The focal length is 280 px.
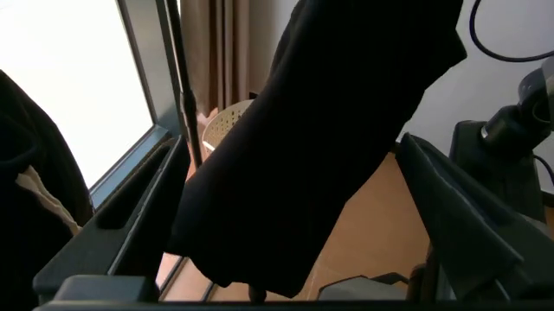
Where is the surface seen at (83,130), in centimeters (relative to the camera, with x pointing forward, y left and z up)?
(114.6, 78.5, 10.6)

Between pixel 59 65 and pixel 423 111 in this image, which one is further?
pixel 423 111

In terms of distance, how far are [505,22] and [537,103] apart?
2.761 ft

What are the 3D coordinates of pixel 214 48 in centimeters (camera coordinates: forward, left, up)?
(130.4, 27.7, 50.5)

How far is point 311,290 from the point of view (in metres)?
1.118

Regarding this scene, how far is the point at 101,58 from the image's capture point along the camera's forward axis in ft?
3.520

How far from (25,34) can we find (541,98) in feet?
4.026

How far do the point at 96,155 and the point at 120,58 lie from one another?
1.476 ft

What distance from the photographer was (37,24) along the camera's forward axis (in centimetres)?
82.3

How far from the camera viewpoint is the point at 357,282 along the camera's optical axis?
0.925 metres

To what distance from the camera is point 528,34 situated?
1023mm

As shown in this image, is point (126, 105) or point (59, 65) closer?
point (59, 65)

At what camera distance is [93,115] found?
3.817 ft

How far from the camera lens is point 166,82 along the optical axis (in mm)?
1278

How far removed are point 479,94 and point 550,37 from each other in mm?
292

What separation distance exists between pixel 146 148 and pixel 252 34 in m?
0.789

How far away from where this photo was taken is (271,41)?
1.399 metres

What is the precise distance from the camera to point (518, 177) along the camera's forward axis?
1.637ft

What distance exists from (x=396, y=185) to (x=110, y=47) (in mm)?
1478

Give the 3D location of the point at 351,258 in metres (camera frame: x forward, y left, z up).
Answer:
(1.218, -0.339, -0.448)

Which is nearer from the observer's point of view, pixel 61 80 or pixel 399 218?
pixel 61 80
